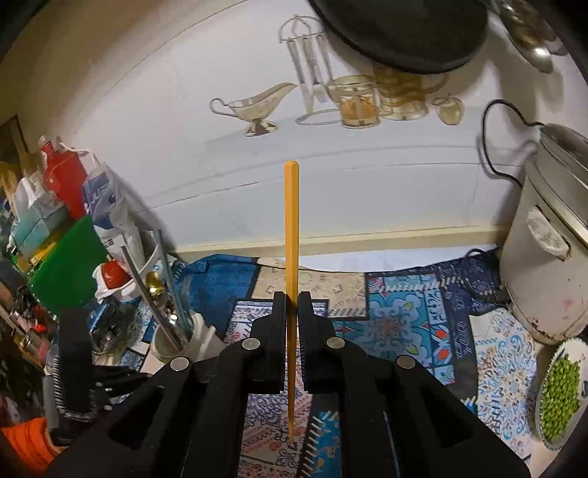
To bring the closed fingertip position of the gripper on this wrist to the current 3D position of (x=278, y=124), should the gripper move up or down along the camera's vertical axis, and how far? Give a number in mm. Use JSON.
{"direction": "up", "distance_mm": 208}

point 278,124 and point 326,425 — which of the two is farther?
point 278,124

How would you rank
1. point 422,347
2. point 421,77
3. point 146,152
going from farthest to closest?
1. point 146,152
2. point 422,347
3. point 421,77

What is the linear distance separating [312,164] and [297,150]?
32mm

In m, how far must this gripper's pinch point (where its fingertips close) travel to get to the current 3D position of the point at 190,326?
0.239

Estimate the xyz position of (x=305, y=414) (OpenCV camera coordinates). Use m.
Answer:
(0.025, 0.225, 0.234)

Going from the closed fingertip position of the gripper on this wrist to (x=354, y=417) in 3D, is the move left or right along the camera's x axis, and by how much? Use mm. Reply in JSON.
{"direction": "right", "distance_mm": 17}

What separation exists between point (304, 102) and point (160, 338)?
1.322 ft

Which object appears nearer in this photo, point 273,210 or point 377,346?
point 377,346

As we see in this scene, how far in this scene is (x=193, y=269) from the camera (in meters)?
0.503

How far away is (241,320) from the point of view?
1.252ft

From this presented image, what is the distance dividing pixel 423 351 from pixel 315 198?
29.5 centimetres

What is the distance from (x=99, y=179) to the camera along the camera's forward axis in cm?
34.1

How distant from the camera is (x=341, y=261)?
0.408 metres

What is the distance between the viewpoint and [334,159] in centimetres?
31.9

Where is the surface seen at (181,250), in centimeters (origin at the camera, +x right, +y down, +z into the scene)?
(-26.9, 1.9, 53.5)

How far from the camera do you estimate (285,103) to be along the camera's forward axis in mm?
273

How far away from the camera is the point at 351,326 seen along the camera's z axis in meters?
0.318

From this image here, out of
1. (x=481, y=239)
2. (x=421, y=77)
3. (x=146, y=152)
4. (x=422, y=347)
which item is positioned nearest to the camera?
(x=421, y=77)

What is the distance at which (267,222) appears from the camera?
429 millimetres

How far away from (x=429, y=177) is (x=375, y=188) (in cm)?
9.3

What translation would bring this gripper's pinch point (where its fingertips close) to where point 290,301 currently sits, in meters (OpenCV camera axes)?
(0.000, -0.006, -0.015)

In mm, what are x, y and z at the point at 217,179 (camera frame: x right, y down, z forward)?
(-125, -114, 382)

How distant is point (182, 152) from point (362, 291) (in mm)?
398

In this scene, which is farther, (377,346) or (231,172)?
(231,172)

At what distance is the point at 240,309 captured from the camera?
401 mm

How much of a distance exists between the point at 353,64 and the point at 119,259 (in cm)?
54.0
